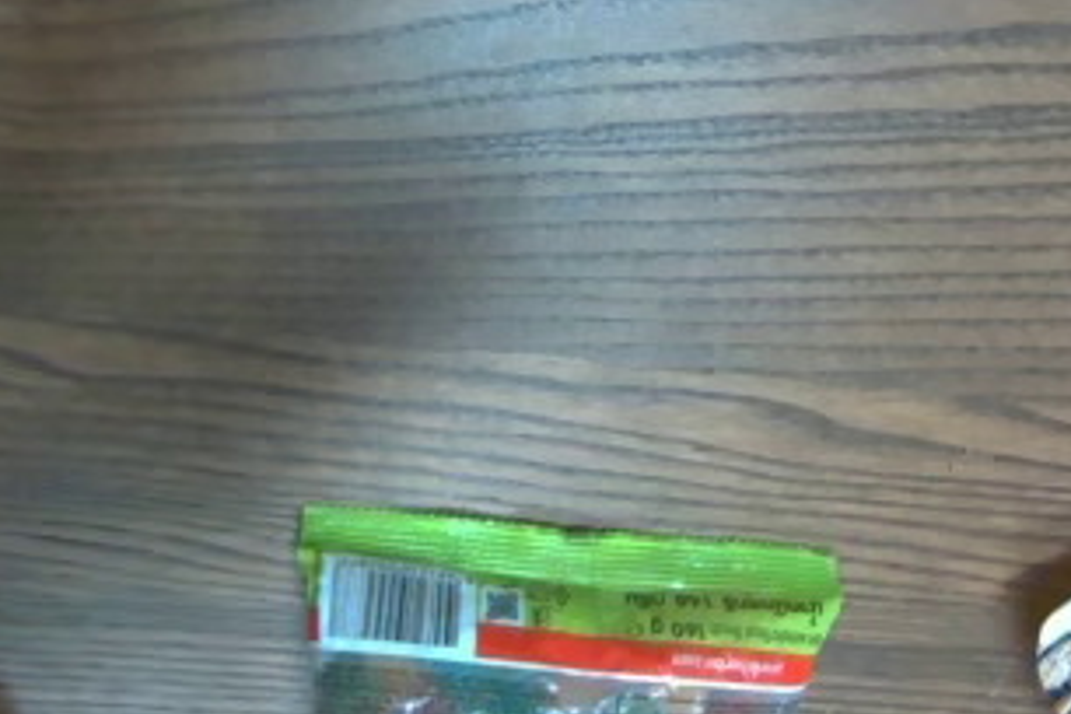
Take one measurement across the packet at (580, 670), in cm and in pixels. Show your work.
Real size ≈ 12.6 cm
Endpoints: (320, 670), (813, 670)
Size in the image = 813 - 320 = 493 px
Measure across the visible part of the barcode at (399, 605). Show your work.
Real size ≈ 3.6 cm
Endpoints: (322, 602), (469, 609)
Size in the image = √((469 - 322)² + (609 - 602)²) = 147 px
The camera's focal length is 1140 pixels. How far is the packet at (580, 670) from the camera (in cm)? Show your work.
Distance from the camera = focal length · real size / size in the image = 1140 · 12.6 / 493 = 29.1 cm
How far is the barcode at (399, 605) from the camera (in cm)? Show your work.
Distance from the camera = focal length · real size / size in the image = 1140 · 3.6 / 147 = 27.9 cm
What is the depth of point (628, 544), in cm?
30.0
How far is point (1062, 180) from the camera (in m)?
0.300
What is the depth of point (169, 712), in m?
0.294
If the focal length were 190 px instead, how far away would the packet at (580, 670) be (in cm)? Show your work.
Distance from the camera = focal length · real size / size in the image = 190 · 12.6 / 493 = 4.9 cm
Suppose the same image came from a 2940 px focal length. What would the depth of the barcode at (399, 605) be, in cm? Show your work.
Distance from the camera = focal length · real size / size in the image = 2940 · 3.6 / 147 = 72.0 cm
